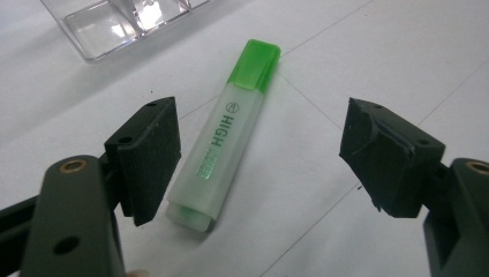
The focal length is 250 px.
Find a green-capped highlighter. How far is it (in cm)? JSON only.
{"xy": [198, 189], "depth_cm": 11.8}
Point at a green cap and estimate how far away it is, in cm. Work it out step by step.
Pixel: (254, 70)
Edges: (240, 58), (272, 74)
Apparent size = sqrt((272 - 240)^2 + (74 - 58)^2) = 36 px
True size: about 2.3 cm
Depth = focal length * true size / apparent size = 250 * 2.3 / 36 = 16.0 cm
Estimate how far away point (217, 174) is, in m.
0.122
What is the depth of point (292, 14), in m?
0.196
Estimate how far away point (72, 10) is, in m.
0.194
